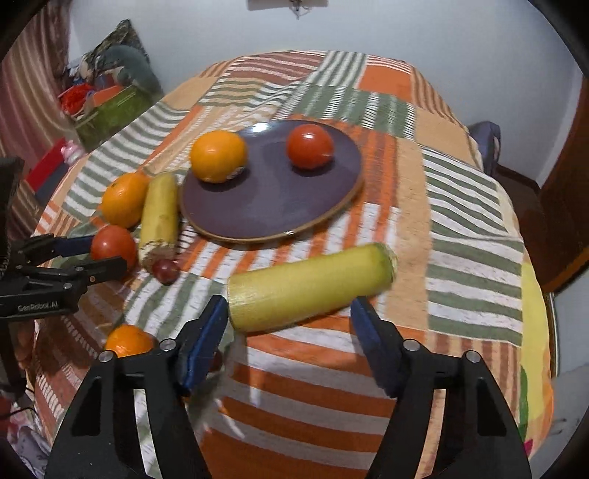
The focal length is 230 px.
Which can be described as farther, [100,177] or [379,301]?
[100,177]

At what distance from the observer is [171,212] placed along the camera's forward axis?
0.187 metres

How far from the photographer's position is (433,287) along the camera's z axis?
5.86 inches

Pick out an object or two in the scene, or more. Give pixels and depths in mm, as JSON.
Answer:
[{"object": "large tomato", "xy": [113, 248], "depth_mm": 151}, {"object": "yellow squash", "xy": [159, 217], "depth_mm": 175}, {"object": "green box", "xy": [113, 110], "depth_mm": 892}, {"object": "small tomato", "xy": [310, 146], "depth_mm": 196}, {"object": "purple plate", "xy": [265, 206], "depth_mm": 205}]

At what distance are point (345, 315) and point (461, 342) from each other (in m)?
0.091

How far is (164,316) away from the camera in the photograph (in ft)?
0.480

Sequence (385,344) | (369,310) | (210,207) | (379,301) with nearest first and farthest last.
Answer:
(385,344) < (369,310) < (379,301) < (210,207)

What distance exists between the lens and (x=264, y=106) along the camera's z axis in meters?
0.316

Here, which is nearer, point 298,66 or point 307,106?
point 307,106

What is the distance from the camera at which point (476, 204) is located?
19.5 centimetres

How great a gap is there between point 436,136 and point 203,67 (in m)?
1.377

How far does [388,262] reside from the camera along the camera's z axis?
5.38 inches

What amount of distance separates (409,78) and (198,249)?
56.0 centimetres

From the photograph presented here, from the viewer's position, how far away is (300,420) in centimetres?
9.9

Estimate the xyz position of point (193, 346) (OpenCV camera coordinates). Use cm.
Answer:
(-3.6, 3.9, 7.6)

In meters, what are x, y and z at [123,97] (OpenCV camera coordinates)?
(-1.041, -0.928, 0.921)

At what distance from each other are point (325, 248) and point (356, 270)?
0.043 m

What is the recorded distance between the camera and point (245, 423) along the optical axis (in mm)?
99
